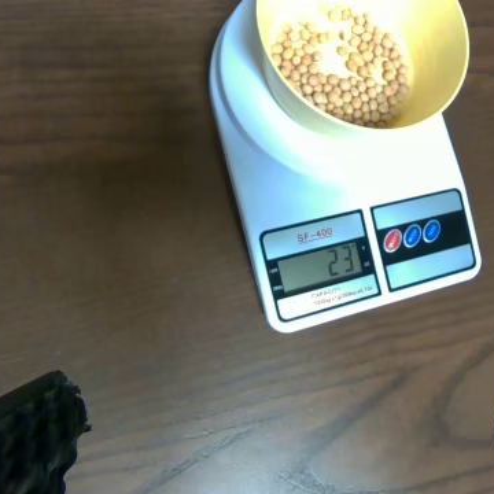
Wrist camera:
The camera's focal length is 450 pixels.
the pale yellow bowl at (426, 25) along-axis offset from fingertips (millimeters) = 227
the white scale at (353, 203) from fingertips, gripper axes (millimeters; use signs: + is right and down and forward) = (37, 26, 191)
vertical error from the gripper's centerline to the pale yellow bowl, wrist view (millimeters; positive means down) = -75
